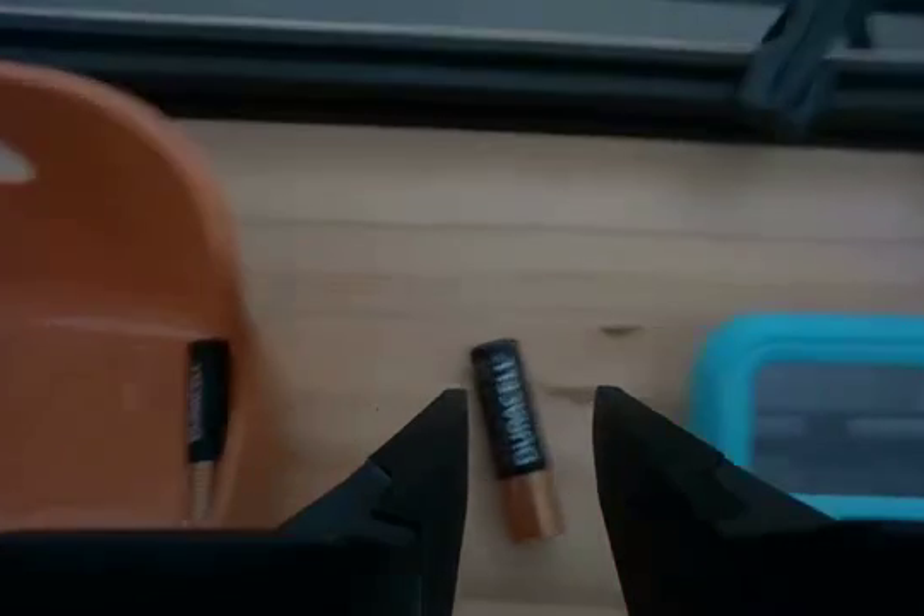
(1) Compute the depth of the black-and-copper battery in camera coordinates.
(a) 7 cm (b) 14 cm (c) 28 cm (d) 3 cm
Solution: (b)
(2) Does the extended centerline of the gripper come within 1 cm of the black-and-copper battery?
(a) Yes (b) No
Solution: (b)
